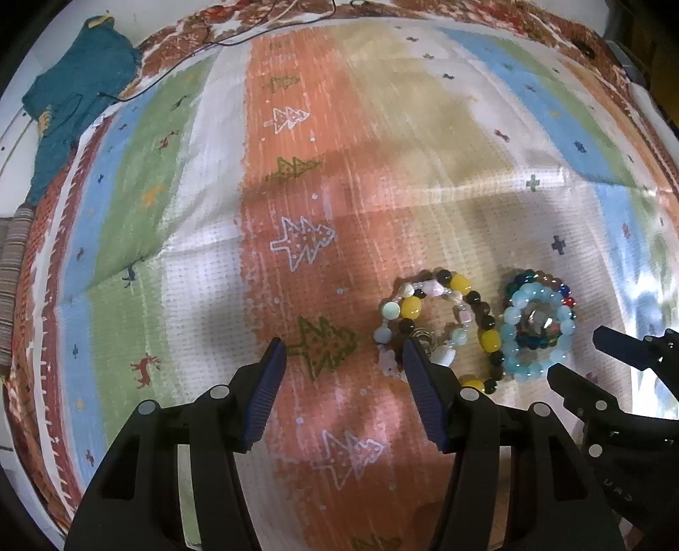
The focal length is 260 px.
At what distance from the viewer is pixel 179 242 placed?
0.548 feet

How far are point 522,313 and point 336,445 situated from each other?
143mm

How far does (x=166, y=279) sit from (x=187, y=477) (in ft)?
0.479

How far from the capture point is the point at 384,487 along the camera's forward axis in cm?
11.8

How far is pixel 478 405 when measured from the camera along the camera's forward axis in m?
0.064

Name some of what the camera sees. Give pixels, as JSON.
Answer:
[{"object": "teal garment", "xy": [76, 93]}]

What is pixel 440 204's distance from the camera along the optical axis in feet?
0.554

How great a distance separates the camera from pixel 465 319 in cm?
14.5

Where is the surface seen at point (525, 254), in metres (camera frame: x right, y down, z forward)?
(0.130, -0.018, 0.155)

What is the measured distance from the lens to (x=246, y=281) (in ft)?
0.520

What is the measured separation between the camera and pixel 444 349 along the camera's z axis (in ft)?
0.452

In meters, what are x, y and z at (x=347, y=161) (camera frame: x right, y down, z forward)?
(0.003, -0.089, 0.183)

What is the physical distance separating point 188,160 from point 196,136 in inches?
1.38

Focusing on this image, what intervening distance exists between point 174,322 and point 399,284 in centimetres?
15.3

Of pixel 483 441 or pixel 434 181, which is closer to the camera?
pixel 483 441

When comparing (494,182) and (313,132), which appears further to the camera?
(313,132)

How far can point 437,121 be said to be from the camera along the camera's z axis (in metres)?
0.192
